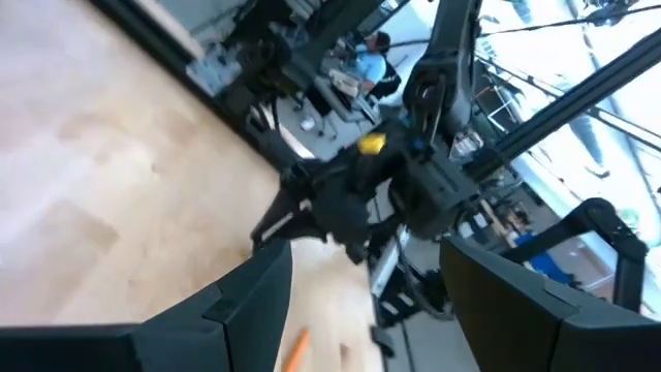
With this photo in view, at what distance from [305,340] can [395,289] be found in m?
0.388

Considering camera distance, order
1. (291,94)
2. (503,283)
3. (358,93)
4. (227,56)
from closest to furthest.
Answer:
1. (503,283)
2. (291,94)
3. (227,56)
4. (358,93)

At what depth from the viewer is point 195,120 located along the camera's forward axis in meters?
0.458

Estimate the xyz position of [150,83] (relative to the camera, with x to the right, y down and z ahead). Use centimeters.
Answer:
(-23.5, -13.6, 42.6)

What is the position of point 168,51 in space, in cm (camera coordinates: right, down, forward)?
(-23.7, -19.9, 47.7)

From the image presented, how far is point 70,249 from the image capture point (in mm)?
234

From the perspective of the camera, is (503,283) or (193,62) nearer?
(503,283)

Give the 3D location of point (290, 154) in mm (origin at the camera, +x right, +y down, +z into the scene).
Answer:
(-74, -61, 582)

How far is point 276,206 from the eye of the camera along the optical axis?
36.8cm

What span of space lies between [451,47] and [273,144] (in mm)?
323

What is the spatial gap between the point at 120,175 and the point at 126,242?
0.234ft

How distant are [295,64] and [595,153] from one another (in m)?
4.774

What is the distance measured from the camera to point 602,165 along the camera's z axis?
12.982 feet

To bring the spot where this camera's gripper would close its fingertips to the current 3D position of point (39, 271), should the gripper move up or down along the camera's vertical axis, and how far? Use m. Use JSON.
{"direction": "down", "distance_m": 0.033}

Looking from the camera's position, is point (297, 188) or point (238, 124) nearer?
point (297, 188)

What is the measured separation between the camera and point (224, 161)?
1.491ft

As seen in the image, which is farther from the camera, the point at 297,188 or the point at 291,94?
the point at 291,94

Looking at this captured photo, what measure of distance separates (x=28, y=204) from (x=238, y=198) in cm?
21.7

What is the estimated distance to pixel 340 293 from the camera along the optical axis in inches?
19.06

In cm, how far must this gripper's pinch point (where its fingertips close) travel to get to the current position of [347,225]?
21.2

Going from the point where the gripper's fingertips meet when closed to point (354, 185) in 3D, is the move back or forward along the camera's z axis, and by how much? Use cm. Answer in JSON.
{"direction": "forward", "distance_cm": 21.5}

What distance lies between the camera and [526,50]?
3.982 metres

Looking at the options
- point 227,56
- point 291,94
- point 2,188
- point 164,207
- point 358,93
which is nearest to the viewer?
point 2,188

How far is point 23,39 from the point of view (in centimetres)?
30.9

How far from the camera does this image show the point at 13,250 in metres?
0.208

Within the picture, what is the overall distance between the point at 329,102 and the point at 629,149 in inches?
172.97

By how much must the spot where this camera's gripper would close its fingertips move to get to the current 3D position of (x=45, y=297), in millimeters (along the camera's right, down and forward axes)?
(-190, 48, 97)
